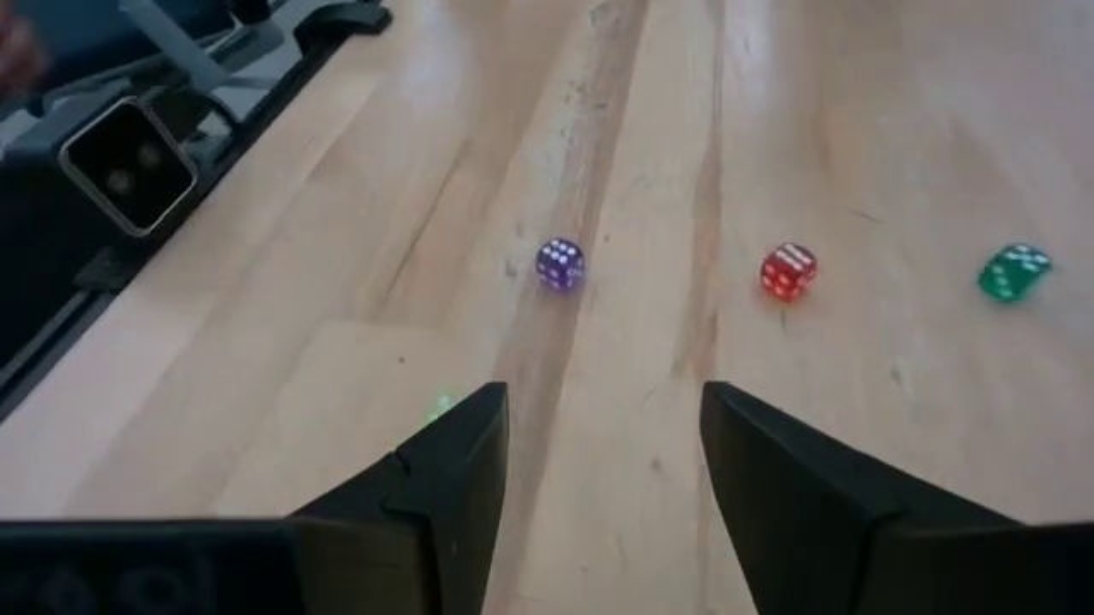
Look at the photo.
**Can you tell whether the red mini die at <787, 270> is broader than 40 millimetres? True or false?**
False.

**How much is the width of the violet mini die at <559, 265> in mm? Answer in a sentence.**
A grasp on the violet mini die at <559, 265> requires a jaw opening of about 17 millimetres.

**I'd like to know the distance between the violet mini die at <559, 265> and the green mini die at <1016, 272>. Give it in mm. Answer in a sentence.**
In the real scene, the violet mini die at <559, 265> and the green mini die at <1016, 272> are separated by 152 millimetres, point to point.

